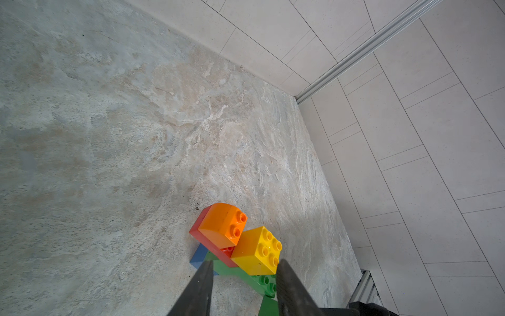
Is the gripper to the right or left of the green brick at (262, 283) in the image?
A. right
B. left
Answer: B.
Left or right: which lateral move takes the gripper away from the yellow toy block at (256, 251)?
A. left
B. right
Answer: A.
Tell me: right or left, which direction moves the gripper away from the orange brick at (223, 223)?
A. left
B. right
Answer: B.
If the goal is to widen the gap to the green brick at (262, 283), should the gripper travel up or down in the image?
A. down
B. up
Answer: B.
